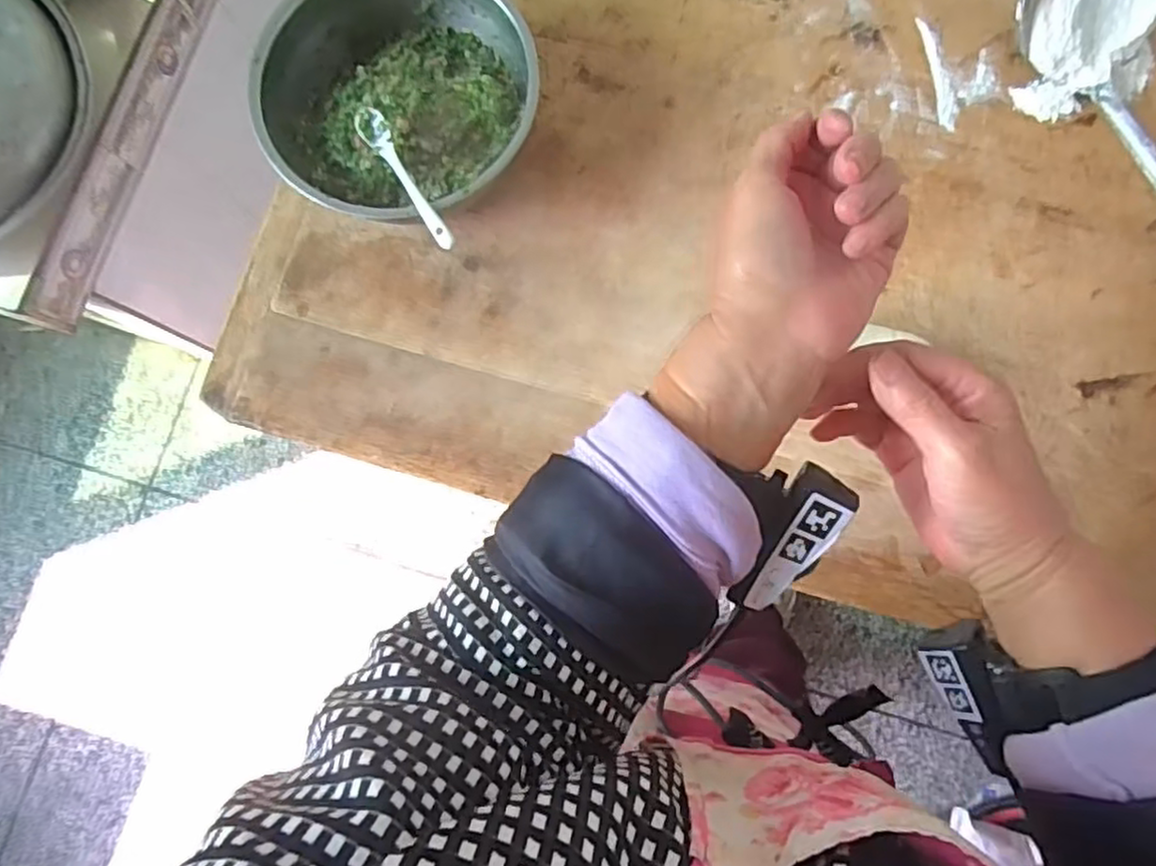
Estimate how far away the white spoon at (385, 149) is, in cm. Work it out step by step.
Edges: (361, 108), (447, 250)
Actual size parallel to the image plane ≈ 12.9 cm
Apparent size = √((447 − 361)² + (250 − 108)²) = 166 px
Focal length ≈ 700 px
Distance from the camera = focal length × actual size / apparent size = 700 × 12.9 / 166 = 54.4 cm
